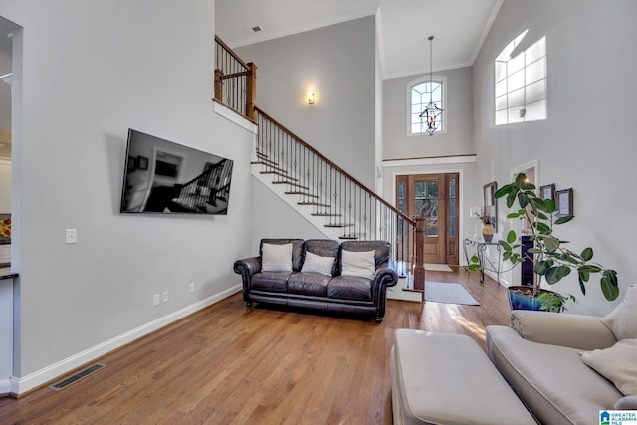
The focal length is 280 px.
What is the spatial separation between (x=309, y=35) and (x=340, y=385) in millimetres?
6042

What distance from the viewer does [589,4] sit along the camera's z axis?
8.84ft

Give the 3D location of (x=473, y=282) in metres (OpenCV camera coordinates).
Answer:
(2.92, 1.32, 5.29)

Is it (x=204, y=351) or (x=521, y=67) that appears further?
(x=521, y=67)

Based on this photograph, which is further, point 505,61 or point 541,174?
point 505,61

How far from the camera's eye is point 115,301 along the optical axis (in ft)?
8.67

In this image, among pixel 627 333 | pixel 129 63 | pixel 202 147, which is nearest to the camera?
pixel 627 333

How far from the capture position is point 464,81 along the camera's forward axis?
7.10 m

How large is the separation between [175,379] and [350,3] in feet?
19.7

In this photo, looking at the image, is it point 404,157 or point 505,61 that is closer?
point 505,61

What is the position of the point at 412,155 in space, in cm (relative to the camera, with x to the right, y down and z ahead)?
(247, -149, 735)

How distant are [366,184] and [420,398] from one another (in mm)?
4283

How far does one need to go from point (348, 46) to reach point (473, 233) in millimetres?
5052

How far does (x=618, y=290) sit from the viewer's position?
2.07 metres

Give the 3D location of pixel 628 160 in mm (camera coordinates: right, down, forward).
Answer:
(2486, -415, 2244)

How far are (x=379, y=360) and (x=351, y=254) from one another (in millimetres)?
1529

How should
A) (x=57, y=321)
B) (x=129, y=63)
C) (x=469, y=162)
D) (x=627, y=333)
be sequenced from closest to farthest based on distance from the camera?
(x=627, y=333), (x=57, y=321), (x=129, y=63), (x=469, y=162)

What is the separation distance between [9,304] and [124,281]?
31.2 inches

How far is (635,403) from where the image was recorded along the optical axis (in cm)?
103

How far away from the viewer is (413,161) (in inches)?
286

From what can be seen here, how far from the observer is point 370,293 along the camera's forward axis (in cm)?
327

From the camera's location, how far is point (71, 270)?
7.52 ft

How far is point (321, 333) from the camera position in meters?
2.98
